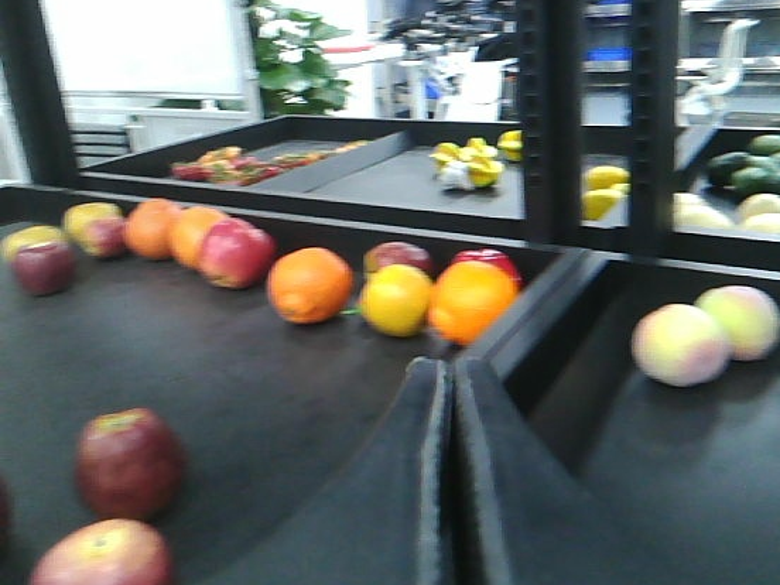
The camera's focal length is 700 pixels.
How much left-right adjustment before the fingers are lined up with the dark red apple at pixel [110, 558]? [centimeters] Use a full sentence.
Centering the tool tip on the dark red apple at pixel [110, 558] calls for a sideways translation of 19.0 centimeters to the left.
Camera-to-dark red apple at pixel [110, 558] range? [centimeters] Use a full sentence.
From the lens, the dark red apple at pixel [110, 558] is about 40.2 centimeters away.
